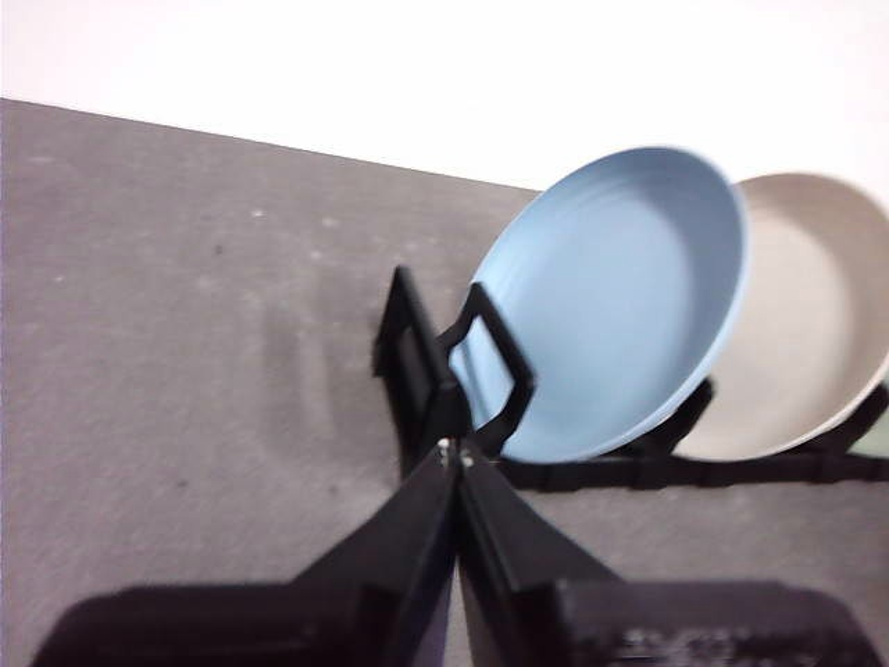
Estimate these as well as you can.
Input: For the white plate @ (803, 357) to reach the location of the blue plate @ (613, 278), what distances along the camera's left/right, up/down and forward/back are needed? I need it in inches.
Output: 4.5 inches to the left / 1.9 inches up / 0.0 inches back
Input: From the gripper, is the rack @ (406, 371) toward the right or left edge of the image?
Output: left
